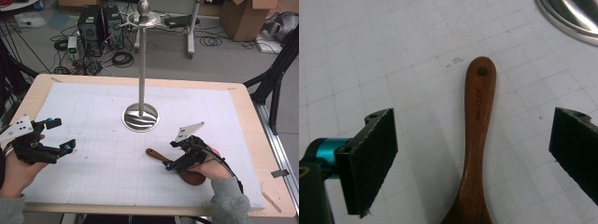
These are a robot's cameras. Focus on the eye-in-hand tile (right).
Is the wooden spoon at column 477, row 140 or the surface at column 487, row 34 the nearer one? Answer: The wooden spoon at column 477, row 140
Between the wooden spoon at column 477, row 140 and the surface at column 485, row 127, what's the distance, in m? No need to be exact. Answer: 0.01 m
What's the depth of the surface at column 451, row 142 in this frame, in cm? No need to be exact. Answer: 15 cm
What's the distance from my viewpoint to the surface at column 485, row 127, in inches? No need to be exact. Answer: 5 in
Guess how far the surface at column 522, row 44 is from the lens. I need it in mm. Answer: 178 mm
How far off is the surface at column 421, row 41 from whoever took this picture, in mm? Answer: 191 mm
